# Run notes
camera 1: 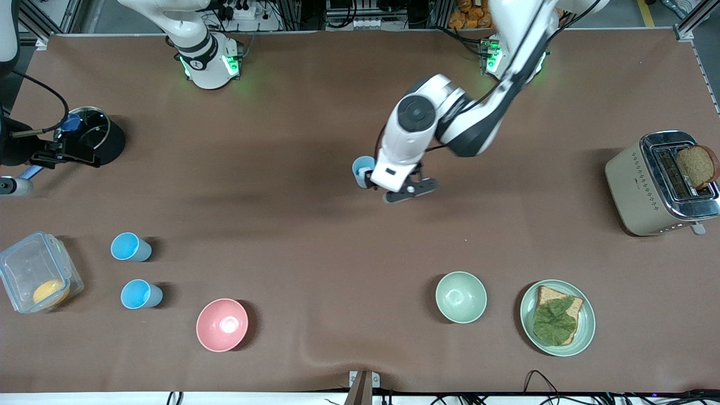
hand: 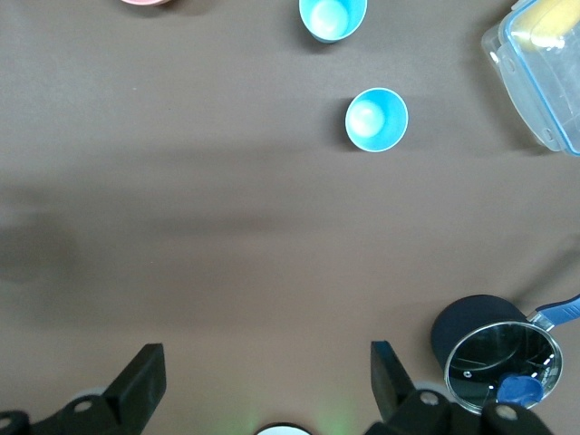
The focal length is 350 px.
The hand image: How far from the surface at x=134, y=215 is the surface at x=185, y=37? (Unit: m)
0.282 meters
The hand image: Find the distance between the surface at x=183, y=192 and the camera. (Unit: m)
Maybe 0.553 meters.
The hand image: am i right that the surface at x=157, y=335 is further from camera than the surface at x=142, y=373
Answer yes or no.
yes
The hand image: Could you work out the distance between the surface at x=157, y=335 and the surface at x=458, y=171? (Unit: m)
Somewhere around 0.581 meters.
